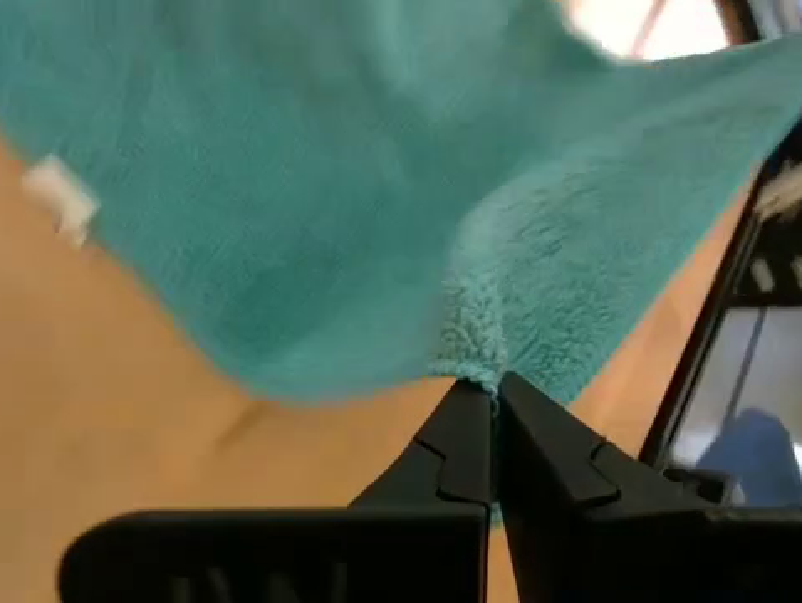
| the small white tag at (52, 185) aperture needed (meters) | 0.012 |
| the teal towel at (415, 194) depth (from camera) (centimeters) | 25.6 |
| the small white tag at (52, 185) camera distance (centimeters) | 16.7 |
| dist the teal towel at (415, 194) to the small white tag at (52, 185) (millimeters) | 142 |
